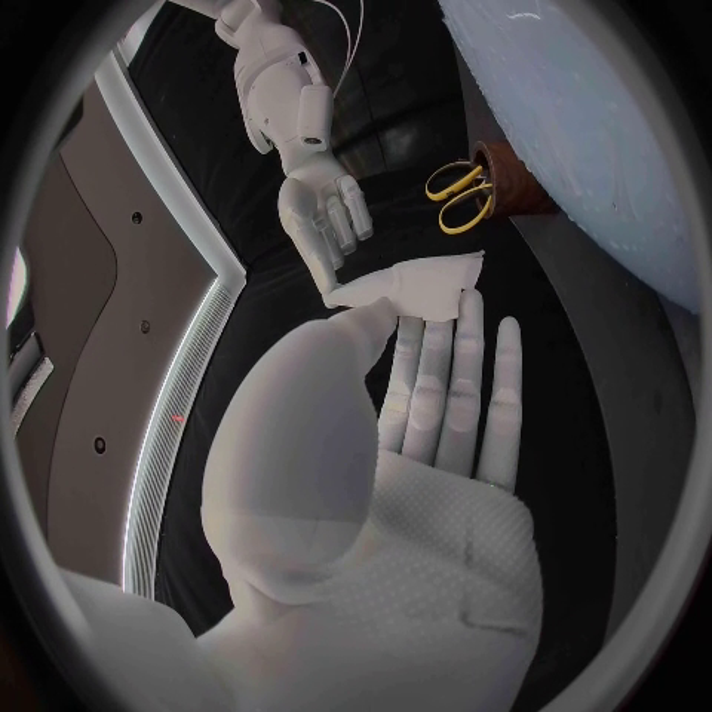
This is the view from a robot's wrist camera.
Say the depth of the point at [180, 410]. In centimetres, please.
98.2
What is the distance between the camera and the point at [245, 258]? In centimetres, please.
143.3
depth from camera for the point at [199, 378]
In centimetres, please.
112.8
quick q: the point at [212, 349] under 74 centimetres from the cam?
no
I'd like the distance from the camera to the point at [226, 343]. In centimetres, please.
117.7
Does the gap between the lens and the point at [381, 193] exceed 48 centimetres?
yes
